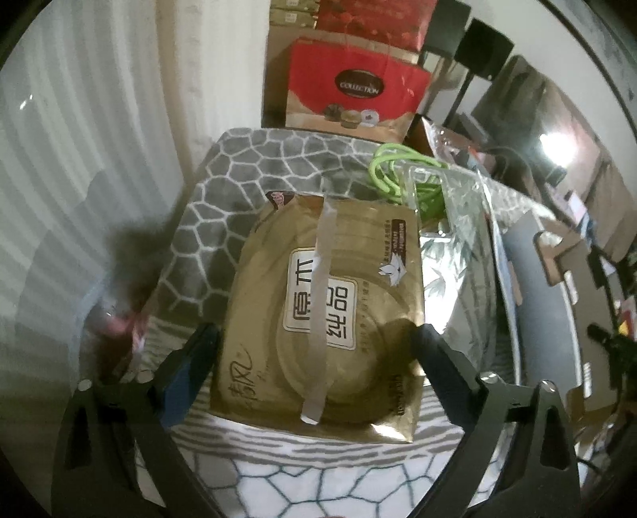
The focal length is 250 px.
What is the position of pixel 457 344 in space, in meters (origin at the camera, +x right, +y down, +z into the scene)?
(0.099, 0.062, 0.145)

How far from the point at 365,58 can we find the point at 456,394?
23.11 inches

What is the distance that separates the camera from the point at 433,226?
0.16 metres

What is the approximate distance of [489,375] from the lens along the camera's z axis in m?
0.06

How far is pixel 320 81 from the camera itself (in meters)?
0.46

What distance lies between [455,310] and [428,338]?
0.07m

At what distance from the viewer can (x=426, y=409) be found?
136 millimetres

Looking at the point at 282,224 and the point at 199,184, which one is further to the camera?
the point at 199,184

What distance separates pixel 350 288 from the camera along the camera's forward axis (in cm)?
11.2

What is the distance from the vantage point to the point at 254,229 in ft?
0.44

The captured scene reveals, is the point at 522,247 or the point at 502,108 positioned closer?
the point at 522,247

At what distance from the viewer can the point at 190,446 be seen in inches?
4.09

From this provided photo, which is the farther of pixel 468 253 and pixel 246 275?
pixel 468 253

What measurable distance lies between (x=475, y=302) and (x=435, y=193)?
0.286 ft

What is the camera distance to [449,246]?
0.513ft

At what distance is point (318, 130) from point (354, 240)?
1.831 feet

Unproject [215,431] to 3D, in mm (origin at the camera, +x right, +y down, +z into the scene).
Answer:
(-61, 106, 113)
